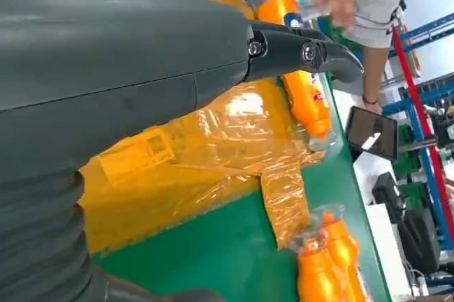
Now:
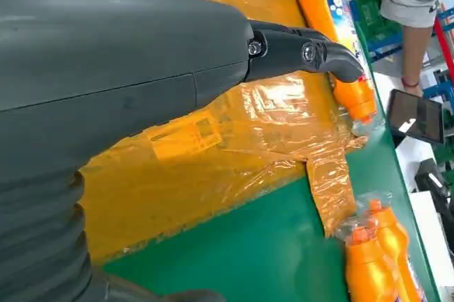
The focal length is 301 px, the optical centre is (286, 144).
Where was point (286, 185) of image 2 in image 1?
[239, 199]
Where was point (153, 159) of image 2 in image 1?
[101, 175]
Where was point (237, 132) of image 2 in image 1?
[190, 148]
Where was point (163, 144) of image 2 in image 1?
[112, 160]
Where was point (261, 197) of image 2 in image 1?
[213, 210]
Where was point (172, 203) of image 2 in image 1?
[120, 217]
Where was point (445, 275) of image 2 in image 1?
[398, 284]
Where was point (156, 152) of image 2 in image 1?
[105, 168]
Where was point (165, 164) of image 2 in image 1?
[114, 180]
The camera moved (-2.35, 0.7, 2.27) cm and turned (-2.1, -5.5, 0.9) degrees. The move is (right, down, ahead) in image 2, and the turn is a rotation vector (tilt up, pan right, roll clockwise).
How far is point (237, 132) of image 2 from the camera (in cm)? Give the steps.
In image 1: (190, 148)
Lens distortion: small
With the camera's turn undone = (190, 148) rotated by (2.1, 5.5, -0.9) degrees = (221, 138)
Parallax in x = 221 − 237 = -16 px
Pixels from centre = 221 − 286 = -65 px
Depth = (focal length × move right − pixels from centre × move ahead) / parallax = (301 × (-2.35) − (-65) × 2.27) / (-16) = (-707.35 − (-147.55)) / (-16) = -559.8 / (-16) = 35.0 cm
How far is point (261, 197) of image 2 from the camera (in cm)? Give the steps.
In image 1: (213, 210)
Lens distortion: small
With the camera's turn undone = (213, 210) rotated by (2.1, 5.5, -0.9) degrees = (244, 198)
Parallax in x = 244 − 261 = -17 px
Pixels from centre = 244 − 286 = -42 px
Depth = (focal length × move right − pixels from centre × move ahead) / parallax = (301 × (-2.35) − (-42) × 2.27) / (-17) = (-707.35 − (-95.34)) / (-17) = -612.01 / (-17) = 36.0 cm
